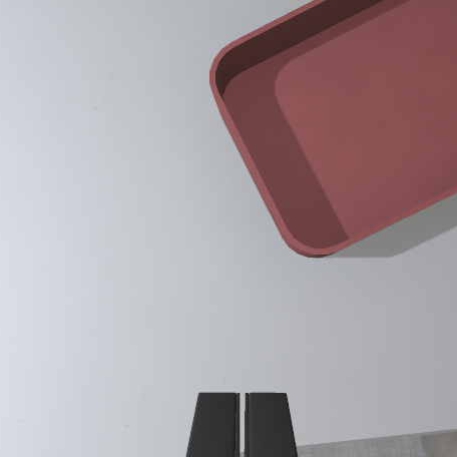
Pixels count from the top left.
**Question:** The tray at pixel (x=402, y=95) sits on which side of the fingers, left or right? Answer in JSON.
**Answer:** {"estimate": "right"}

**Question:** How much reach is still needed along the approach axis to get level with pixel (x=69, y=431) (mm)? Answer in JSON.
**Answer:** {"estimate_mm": 95}

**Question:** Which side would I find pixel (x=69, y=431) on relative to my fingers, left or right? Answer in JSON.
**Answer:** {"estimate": "left"}

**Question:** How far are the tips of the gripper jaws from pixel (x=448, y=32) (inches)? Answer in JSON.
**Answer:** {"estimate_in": 8.6}

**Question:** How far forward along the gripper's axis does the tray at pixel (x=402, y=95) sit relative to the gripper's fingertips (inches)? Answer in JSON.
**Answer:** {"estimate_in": 6.5}

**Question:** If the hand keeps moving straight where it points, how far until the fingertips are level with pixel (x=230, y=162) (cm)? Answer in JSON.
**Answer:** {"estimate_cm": 15.7}

